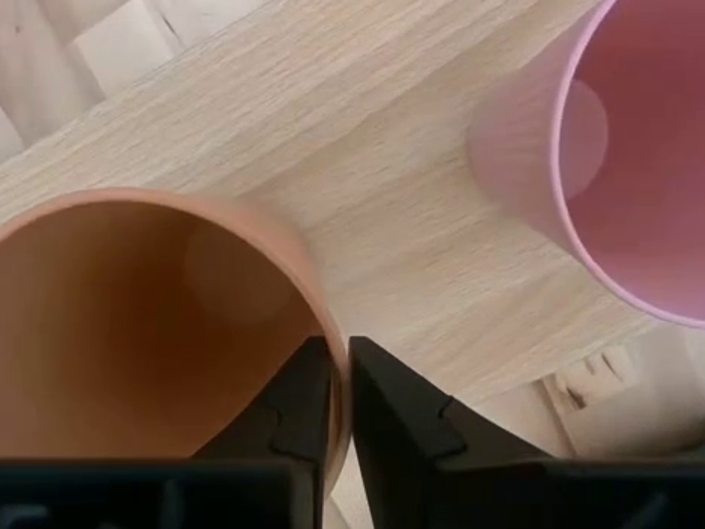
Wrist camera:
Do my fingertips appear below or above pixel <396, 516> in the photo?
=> In the photo, the fingertips are above pixel <396, 516>.
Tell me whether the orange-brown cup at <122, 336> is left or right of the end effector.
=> Looks like left.
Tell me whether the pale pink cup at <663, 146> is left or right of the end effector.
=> Looks like right.
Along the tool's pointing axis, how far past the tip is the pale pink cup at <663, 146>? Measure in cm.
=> The pale pink cup at <663, 146> is 7.4 centimeters ahead.
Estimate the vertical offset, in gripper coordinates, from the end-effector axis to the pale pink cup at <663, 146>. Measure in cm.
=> The gripper's vertical error to the pale pink cup at <663, 146>, expressed in its own frame, is 3.8 centimeters up.
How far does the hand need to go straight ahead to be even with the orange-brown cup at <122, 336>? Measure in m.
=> Close to 0.040 meters.
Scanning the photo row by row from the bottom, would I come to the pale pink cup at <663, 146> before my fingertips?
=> No.
